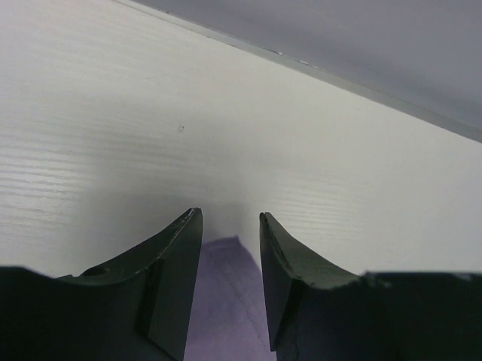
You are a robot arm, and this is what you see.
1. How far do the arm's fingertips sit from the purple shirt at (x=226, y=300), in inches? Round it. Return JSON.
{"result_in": 2}
